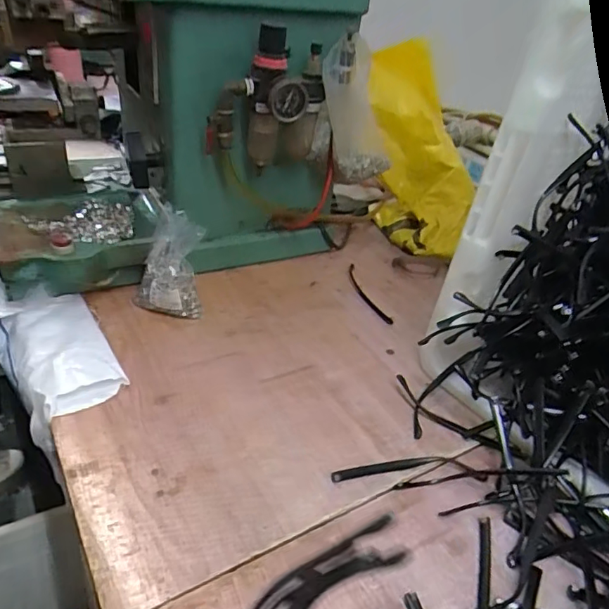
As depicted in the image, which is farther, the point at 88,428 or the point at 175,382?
the point at 175,382

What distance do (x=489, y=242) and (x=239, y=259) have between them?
1.140ft

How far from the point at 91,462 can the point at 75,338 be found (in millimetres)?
160

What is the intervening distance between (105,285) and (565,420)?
0.511 meters

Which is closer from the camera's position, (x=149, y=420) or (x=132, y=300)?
(x=149, y=420)

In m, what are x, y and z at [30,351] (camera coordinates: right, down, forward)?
(-0.279, 0.048, 0.541)

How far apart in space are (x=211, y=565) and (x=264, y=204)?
0.442 metres

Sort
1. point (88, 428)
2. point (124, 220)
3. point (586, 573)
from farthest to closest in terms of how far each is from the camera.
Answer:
1. point (124, 220)
2. point (88, 428)
3. point (586, 573)

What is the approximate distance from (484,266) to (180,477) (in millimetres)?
334

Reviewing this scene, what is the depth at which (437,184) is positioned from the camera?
0.813m

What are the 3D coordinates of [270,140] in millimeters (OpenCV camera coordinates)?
(-39, -188, 611)

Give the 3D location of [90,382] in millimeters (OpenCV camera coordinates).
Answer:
(-202, 73, 502)

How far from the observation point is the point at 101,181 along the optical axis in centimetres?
79.8

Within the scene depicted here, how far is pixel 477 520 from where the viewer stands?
1.423 ft

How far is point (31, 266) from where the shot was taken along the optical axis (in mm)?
555

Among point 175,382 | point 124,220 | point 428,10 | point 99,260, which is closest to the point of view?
point 175,382

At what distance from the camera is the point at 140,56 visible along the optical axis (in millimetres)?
607

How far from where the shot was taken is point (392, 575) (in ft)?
1.276

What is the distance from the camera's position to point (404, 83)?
799 millimetres

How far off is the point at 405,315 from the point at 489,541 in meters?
0.302

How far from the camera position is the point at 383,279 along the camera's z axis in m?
0.733

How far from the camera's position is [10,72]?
0.709 m
